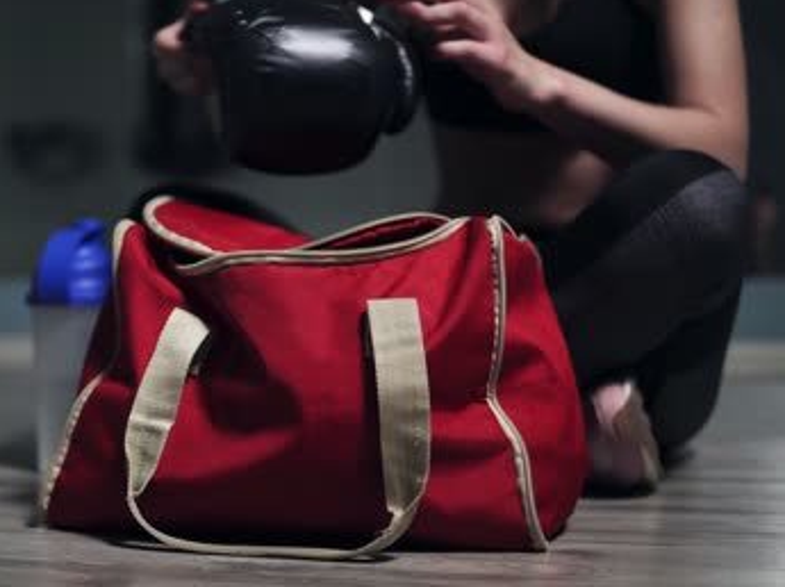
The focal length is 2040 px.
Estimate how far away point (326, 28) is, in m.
1.643
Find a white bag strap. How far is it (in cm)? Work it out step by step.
Location: (390, 419)
Opposite edges: (128, 428), (428, 417)
Span in the image = √((428 - 128)² + (428 - 417)²) = 300 px
Actual span ≈ 22.3 cm
Distance from the camera = focal length × actual span / span in the image = 2040 × 22.3 / 300 = 151.6 cm
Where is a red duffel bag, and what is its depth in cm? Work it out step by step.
Location: (321, 390)
Opposite edges: (80, 390), (576, 390)
Span in the image = 576 - 80 = 496 px
Actual span ≈ 37.7 cm
Distance from the camera = focal length × actual span / span in the image = 2040 × 37.7 / 496 = 155.1 cm
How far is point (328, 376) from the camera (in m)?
1.523
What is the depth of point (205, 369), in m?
1.587
